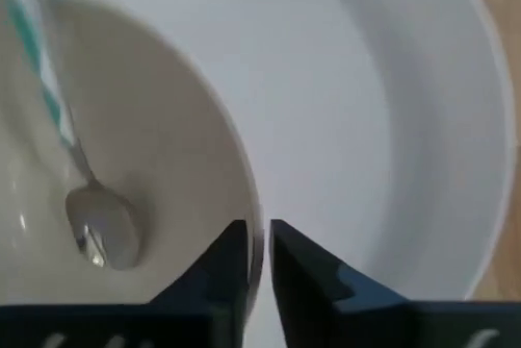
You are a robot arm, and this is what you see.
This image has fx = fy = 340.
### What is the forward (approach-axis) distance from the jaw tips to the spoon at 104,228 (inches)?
around 2.4 in

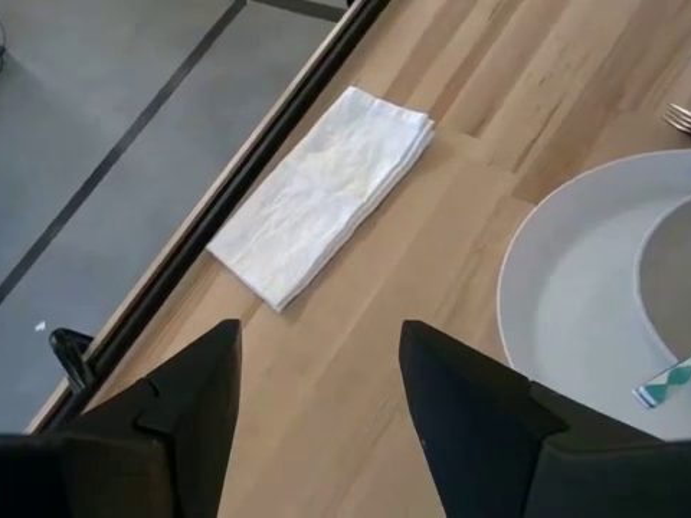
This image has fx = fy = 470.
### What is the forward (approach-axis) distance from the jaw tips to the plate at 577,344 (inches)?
around 8.4 in

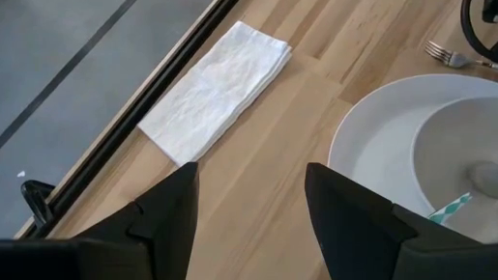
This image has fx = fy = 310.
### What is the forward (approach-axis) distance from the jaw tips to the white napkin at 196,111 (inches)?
around 13.6 in

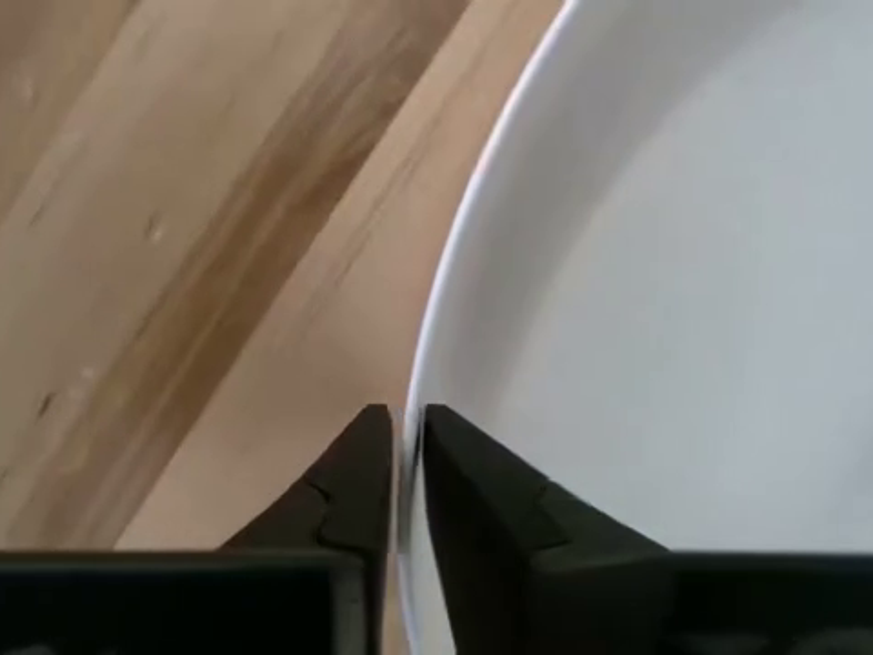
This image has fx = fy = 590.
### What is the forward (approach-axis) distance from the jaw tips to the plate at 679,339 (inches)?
around 1.1 in

